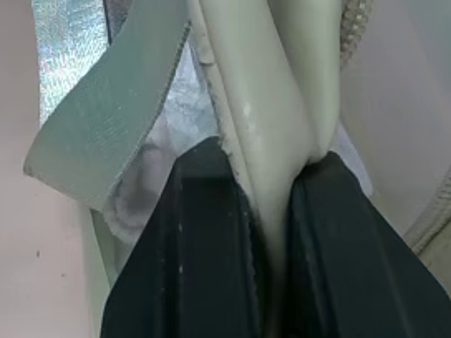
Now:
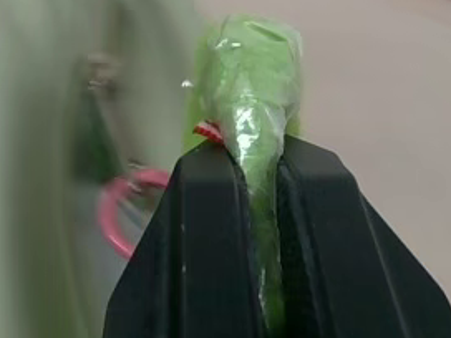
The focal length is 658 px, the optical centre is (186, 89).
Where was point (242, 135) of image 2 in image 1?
moved
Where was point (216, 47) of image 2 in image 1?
moved
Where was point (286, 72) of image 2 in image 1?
moved
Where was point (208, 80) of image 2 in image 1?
moved
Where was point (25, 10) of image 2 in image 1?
out of view
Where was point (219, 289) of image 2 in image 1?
on the gripper
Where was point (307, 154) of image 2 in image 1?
on the gripper
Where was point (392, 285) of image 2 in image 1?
on the gripper
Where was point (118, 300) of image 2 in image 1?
on the gripper
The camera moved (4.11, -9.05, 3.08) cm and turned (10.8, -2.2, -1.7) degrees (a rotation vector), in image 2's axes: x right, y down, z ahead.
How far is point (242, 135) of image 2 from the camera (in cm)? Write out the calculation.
Match in image 1: it moved, so can't triangulate
Depth: about 8.7 cm
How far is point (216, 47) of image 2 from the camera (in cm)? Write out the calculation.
Match in image 1: it moved, so can't triangulate
Depth: about 10.0 cm
